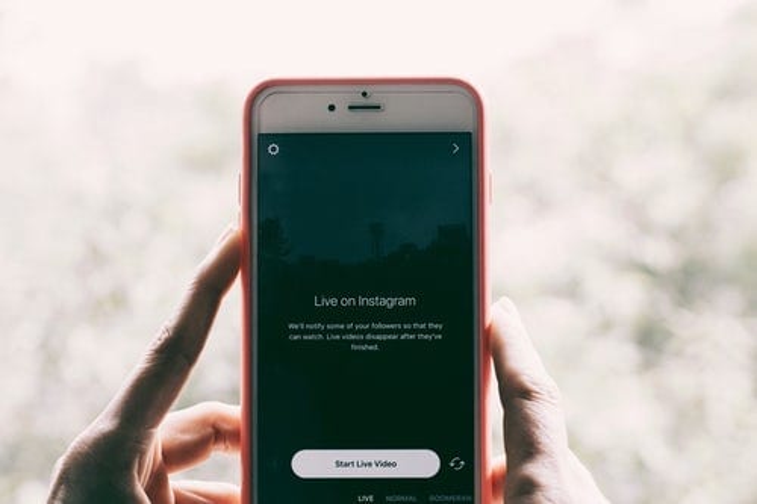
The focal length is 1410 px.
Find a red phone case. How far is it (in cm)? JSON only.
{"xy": [482, 283], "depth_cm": 45.3}
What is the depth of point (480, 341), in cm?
45.1
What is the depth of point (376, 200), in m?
0.46
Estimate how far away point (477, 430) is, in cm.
45.2
